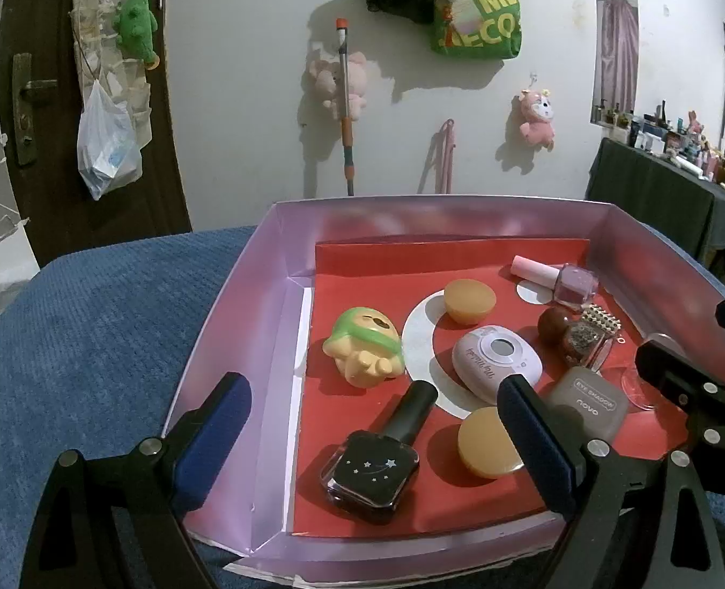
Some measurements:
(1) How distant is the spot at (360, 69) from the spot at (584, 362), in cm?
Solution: 110.0 cm
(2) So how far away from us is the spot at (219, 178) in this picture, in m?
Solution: 1.182 m
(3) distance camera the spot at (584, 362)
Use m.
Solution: 0.166 m
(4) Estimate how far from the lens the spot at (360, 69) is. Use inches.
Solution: 36.2 in
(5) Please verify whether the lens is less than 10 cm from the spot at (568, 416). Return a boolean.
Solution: False
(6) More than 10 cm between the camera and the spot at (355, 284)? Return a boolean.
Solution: True
